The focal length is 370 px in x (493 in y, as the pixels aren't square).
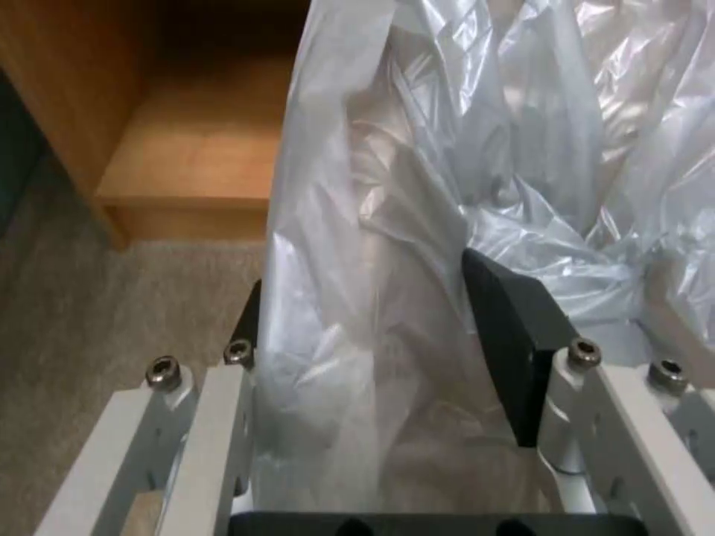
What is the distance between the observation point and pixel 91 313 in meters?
0.38

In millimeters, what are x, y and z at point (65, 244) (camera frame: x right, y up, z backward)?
(-324, 17, -404)

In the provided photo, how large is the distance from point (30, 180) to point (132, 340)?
225 mm

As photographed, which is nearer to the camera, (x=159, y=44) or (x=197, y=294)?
(x=197, y=294)

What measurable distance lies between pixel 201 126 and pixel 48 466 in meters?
0.28

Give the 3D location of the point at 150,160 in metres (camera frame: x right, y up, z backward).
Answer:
(-0.211, 0.080, -0.373)

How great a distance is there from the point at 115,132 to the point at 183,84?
0.08 metres

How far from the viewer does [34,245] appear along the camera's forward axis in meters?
0.40

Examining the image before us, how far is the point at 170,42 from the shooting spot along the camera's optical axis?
0.47 metres

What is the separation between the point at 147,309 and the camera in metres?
0.38

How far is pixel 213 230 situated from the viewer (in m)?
0.40

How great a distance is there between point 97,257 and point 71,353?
83 mm

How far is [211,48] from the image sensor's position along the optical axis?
1.509ft

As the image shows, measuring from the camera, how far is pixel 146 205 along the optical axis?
1.193ft

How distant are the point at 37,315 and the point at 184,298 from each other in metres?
0.15

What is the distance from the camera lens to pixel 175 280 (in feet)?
1.28

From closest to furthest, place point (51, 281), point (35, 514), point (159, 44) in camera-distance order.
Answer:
point (35, 514)
point (51, 281)
point (159, 44)

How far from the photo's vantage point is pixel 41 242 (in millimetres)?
405

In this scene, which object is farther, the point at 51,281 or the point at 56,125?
the point at 51,281

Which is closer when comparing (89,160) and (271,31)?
(89,160)

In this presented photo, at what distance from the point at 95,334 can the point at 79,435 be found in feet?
0.24

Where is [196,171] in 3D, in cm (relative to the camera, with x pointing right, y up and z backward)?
(-16.2, 7.1, -36.8)

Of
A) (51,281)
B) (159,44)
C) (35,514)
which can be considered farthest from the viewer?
(159,44)
